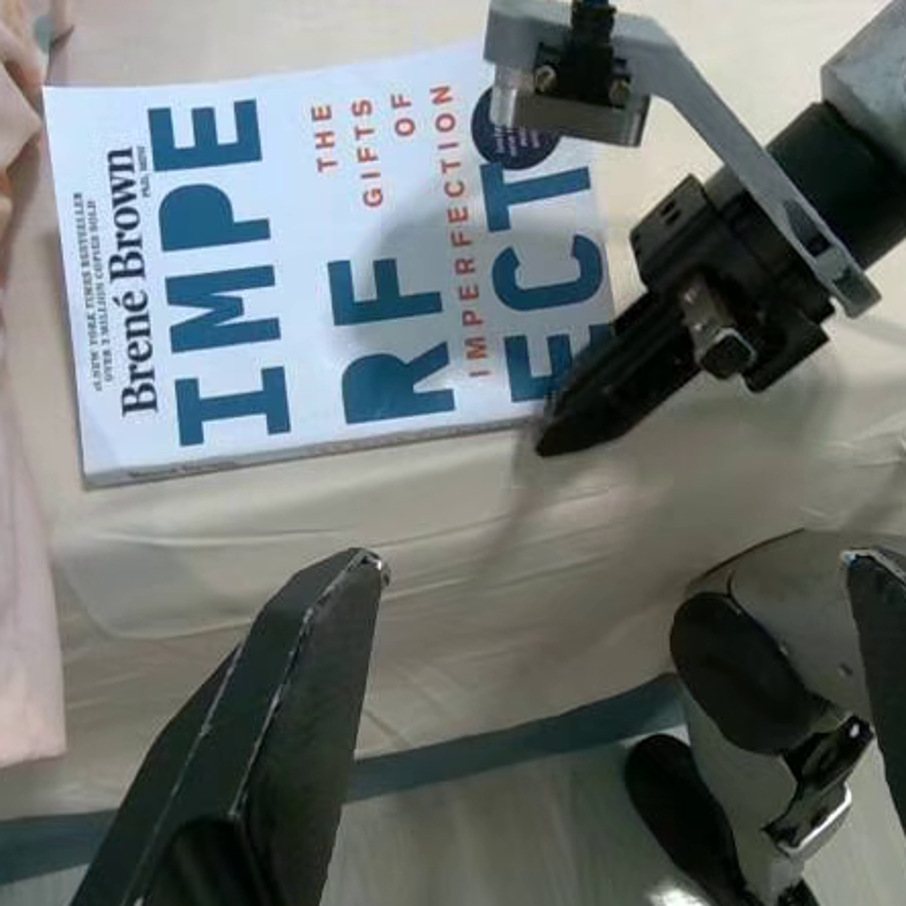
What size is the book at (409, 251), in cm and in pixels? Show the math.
True span ~ 20.6 cm
Edges: (68, 287), (600, 231)
Span in pixels = sqrt((600 - 68)**2 + (287 - 231)**2) = 535 px
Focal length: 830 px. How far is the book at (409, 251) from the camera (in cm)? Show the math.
Distance = focal length * true span / span in pixels = 830 * 20.6 / 535 = 32.0 cm
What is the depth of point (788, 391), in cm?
33.8
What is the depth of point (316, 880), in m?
0.081
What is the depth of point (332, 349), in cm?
31.9
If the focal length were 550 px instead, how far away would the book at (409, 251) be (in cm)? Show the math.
Distance = focal length * true span / span in pixels = 550 * 20.6 / 535 = 21.2 cm
